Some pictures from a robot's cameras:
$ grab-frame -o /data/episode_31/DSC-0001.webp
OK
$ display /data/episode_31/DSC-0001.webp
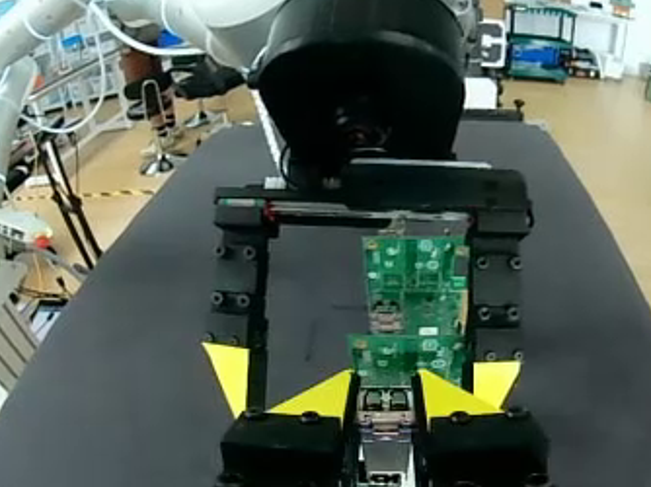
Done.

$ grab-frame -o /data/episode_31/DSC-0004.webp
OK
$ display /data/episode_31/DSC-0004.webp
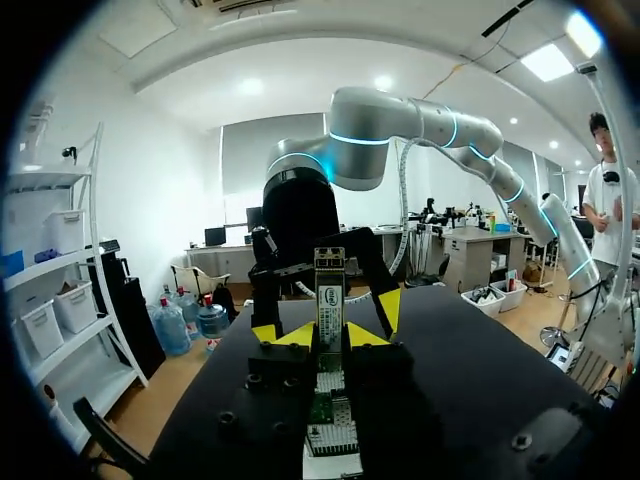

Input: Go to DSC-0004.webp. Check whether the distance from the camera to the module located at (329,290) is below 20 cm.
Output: yes
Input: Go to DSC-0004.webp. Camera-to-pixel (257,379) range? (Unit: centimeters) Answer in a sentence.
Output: The camera is 6.7 cm from pixel (257,379).
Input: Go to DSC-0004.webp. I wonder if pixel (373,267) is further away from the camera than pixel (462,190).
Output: no
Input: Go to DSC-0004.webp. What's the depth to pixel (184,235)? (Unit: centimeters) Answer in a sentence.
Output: The camera is 232.1 cm from pixel (184,235).
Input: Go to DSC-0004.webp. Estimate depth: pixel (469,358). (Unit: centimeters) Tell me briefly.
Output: 29.8 cm or so.
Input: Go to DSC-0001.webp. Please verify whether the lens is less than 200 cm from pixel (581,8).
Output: no
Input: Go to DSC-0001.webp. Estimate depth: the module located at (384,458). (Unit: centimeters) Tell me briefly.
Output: About 11.3 cm.
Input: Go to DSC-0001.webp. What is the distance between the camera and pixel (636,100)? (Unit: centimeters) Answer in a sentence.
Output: It's roughly 270.7 cm from the lens.
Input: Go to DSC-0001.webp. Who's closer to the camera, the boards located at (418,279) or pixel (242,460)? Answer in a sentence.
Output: Pretty sure it's pixel (242,460).
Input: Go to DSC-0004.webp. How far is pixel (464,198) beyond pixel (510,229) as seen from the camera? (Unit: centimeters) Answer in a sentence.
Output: My estimate is 96.7 cm.
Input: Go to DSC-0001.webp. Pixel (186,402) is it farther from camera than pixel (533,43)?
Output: no
